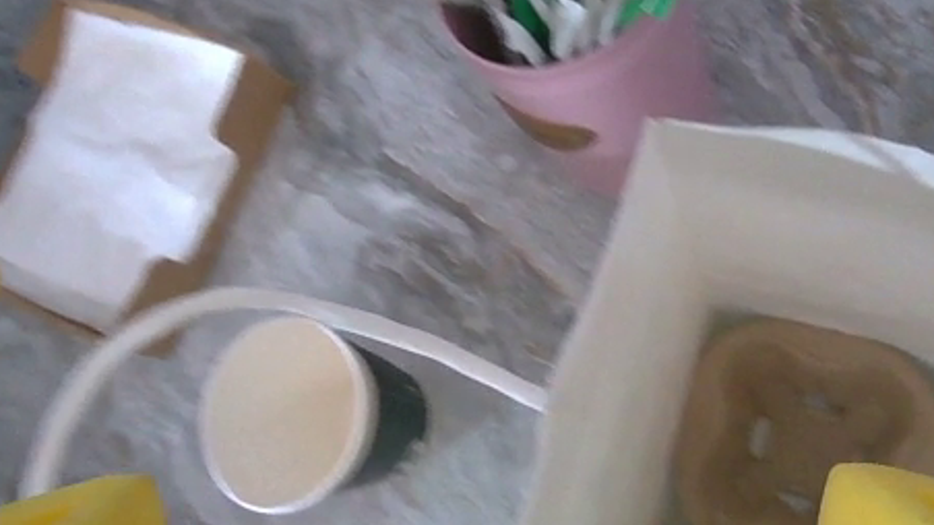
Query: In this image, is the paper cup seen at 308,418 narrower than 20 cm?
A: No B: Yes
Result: B: Yes
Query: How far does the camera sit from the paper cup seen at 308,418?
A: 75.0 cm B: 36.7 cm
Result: B: 36.7 cm
